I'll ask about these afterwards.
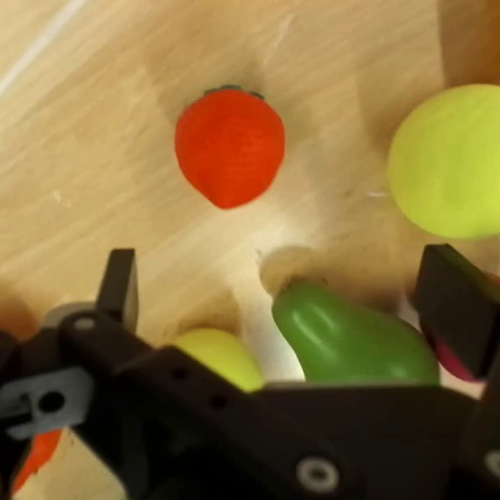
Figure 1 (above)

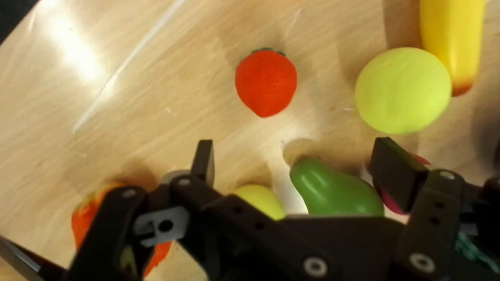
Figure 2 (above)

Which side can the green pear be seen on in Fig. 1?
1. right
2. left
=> 1. right
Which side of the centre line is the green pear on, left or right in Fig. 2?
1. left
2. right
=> 2. right
